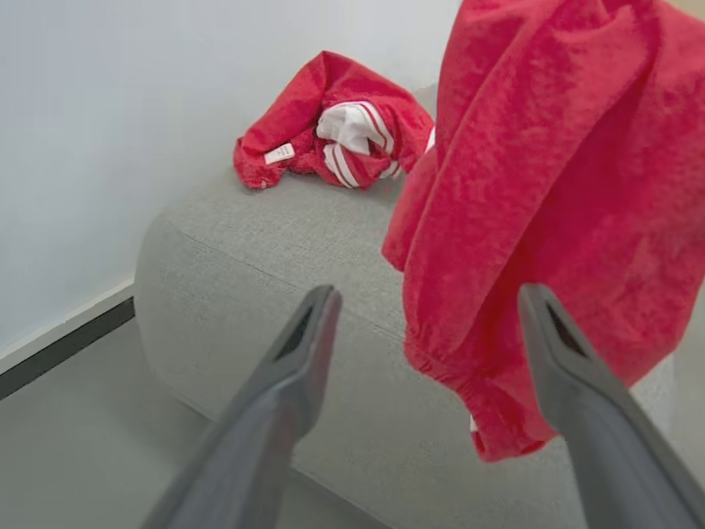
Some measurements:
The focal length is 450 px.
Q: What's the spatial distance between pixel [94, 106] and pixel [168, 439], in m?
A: 0.45 m
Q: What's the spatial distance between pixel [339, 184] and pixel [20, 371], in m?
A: 0.53 m
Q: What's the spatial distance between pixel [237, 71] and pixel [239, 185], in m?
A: 0.38 m
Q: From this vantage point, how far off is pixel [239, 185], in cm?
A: 50 cm
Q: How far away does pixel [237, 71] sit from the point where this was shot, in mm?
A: 780 mm
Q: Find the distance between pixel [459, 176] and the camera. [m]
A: 0.16 m
